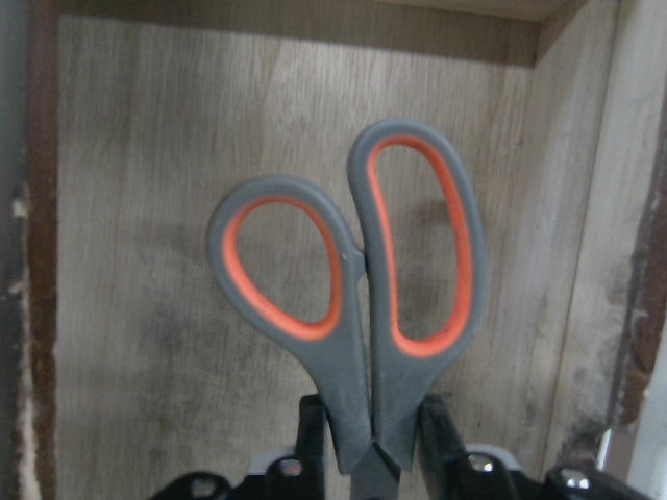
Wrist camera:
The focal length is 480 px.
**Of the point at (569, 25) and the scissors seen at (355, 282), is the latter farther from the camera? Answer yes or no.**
no

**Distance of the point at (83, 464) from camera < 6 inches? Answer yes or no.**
no

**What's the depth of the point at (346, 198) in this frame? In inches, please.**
7.4 inches

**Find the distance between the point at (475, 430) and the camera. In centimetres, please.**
20.1 centimetres

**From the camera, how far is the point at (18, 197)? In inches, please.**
4.3 inches

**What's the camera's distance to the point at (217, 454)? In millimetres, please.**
201 millimetres

